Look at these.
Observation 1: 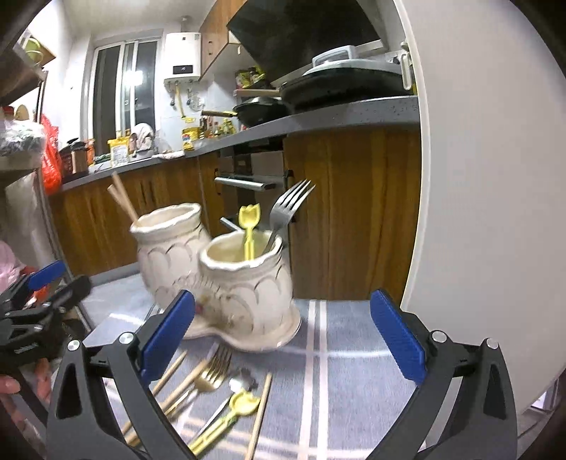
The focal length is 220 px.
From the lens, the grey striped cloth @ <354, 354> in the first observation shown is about 7.9 inches away.
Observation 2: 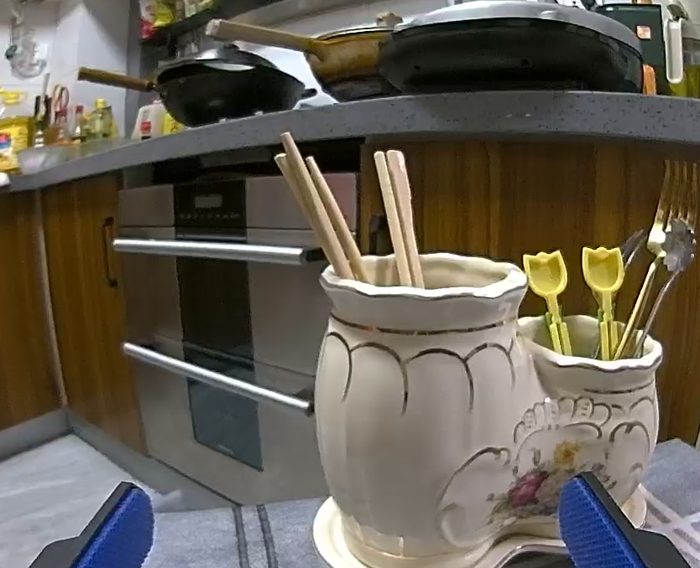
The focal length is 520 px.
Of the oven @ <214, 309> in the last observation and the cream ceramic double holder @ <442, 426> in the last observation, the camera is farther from the oven.
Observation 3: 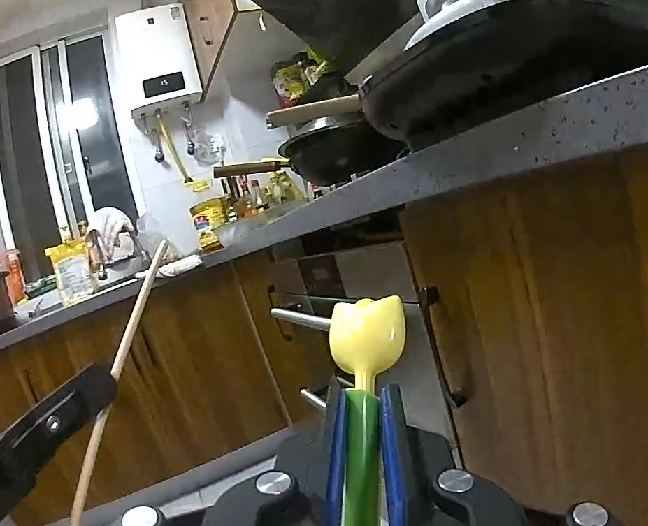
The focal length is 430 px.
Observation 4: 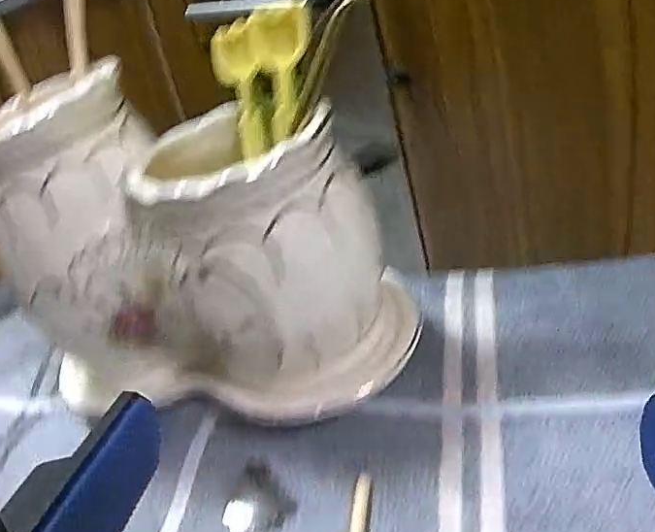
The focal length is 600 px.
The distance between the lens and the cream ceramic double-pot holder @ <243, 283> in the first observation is 7.1 inches.
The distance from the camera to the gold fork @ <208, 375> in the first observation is 7.3 inches.
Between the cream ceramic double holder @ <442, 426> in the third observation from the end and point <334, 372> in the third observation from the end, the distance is 1.9 inches.
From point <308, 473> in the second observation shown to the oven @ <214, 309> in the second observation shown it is 12.3 inches.
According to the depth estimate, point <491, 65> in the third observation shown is 10.5 inches from the camera.
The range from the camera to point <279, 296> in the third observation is 41.4 inches.
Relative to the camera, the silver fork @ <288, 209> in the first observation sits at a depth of 8.3 inches.
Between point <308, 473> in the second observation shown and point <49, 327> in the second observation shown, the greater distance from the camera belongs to point <49, 327> in the second observation shown.
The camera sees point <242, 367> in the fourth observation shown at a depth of 8.8 inches.
